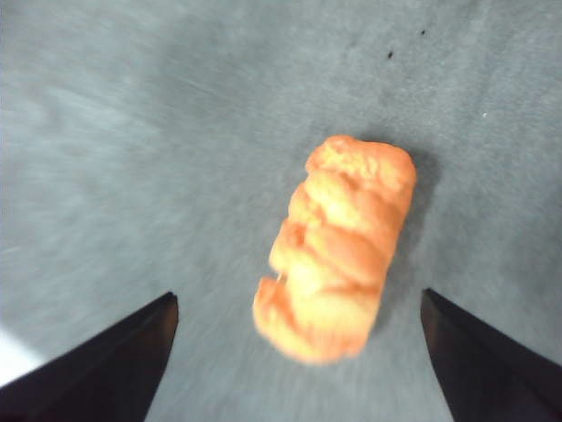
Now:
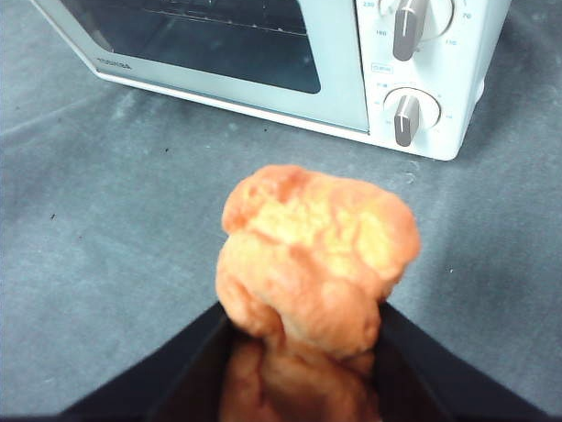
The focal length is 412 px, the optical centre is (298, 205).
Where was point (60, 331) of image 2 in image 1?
[19, 199]
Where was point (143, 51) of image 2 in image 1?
out of view
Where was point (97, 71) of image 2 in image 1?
out of view
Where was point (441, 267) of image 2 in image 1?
[471, 111]
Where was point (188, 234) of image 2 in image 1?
[151, 82]
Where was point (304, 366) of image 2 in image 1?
moved
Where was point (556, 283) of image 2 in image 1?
out of view
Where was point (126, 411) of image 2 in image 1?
on the gripper
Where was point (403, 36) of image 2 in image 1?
out of view
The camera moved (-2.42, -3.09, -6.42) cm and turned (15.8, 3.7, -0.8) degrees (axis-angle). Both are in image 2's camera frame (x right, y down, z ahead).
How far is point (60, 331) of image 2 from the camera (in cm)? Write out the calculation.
Match in image 1: (19, 199)
Lens distortion: small
Corrected for the turn = (19, 199) rotated by (-15.8, -3.7, 0.8) degrees = (-33, 313)
Shift in x = -33 - 60 = -93 px
Pixels from centre = -33 - 298 = -331 px
Depth = (focal length × move right - pixels from centre × move ahead) / shift = (412 × (-2.42) - (-331) × (-6.42)) / (-93) = (-997.04 - 2125.02) / (-93) = -3122.06 / (-93) = 33.6 cm
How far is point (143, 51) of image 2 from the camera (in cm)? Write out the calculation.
Match in image 1: out of view, so can't triangulate
Estimated depth ≈ 39.3 cm
